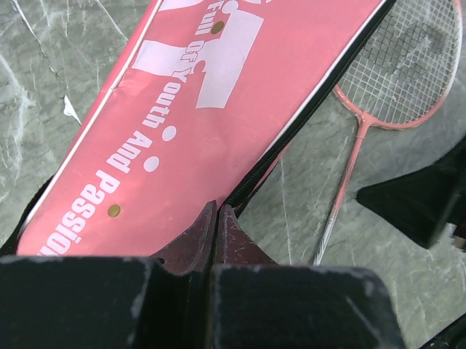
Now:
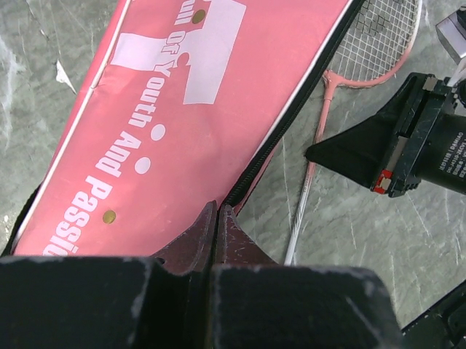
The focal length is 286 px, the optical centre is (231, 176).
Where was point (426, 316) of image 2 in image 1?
[432, 344]
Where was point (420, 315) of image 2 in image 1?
[425, 343]
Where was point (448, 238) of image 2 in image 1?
[454, 263]
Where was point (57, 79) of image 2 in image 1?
[65, 113]
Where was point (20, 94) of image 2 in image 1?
[30, 127]
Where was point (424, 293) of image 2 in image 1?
[429, 320]
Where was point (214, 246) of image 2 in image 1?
on the gripper
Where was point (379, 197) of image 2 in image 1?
[380, 222]
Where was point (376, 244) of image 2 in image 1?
[378, 269]
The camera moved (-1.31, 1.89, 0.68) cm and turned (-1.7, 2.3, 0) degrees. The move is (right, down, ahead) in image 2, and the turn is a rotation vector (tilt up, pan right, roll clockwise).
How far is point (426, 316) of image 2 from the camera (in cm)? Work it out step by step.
Same point in image 1: (432, 344)
Lens distortion: small
Without the rotation = (432, 344) rotated by (1.7, -2.3, 0) degrees = (412, 329)
Shift in x = 412 - 426 = -14 px
Pixels from centre = 412 - 231 = 181 px
Depth = (focal length × move right - pixels from centre × move ahead) / shift = (286 × (-1.31) - 181 × 0.68) / (-14) = (-374.66 - 123.08) / (-14) = -497.74 / (-14) = 35.6 cm
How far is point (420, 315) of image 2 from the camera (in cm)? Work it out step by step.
Same point in image 1: (425, 343)
Lens distortion: small
Without the rotation = (425, 343) rotated by (1.7, -2.3, 0) degrees = (406, 328)
Shift in x = 406 - 420 = -14 px
Pixels from centre = 406 - 231 = 175 px
Depth = (focal length × move right - pixels from centre × move ahead) / shift = (286 × (-1.31) - 175 × 0.68) / (-14) = (-374.66 - 119) / (-14) = -493.66 / (-14) = 35.3 cm
